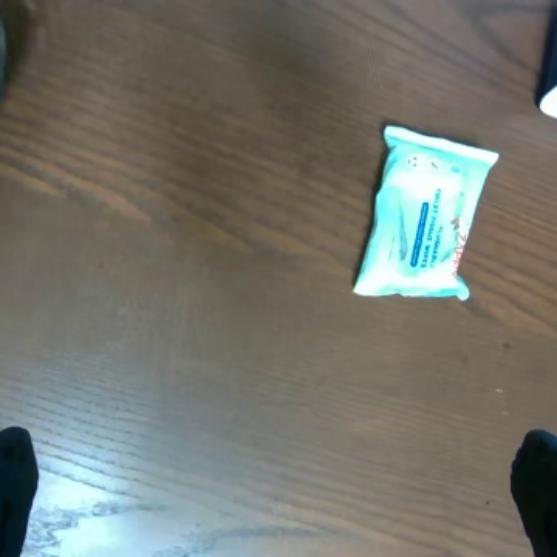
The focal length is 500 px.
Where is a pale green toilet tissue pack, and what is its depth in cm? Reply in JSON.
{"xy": [438, 169], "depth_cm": 36.6}
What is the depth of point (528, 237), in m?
0.418
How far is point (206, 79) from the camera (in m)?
0.367
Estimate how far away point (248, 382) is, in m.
0.357
